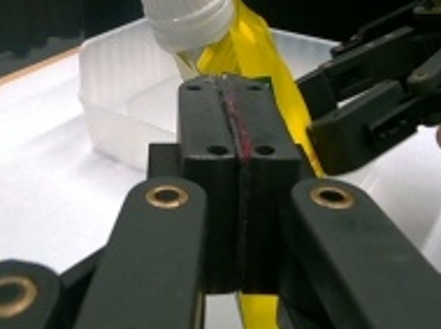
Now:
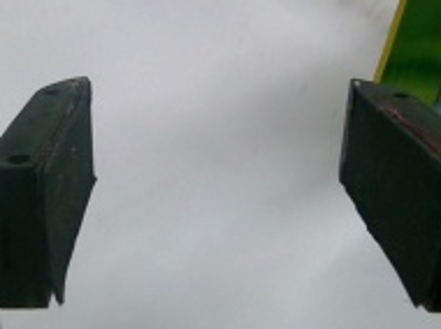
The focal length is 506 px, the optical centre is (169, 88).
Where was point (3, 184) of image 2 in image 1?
on the gripper
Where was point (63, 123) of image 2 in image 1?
on the gripper
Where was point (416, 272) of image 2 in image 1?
on the gripper
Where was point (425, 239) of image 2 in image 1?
on the gripper
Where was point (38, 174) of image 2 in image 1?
on the gripper
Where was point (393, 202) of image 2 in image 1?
on the gripper
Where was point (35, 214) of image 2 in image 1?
on the gripper
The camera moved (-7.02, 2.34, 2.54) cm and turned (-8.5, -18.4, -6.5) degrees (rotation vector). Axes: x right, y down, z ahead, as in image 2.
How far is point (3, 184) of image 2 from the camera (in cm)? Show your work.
Same point in image 1: it moves with the camera, so can't triangulate
Depth by eye ≈ 7.0 cm
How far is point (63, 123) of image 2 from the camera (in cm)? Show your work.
Same point in image 1: it moves with the camera, so can't triangulate
Depth by eye ≈ 8.3 cm
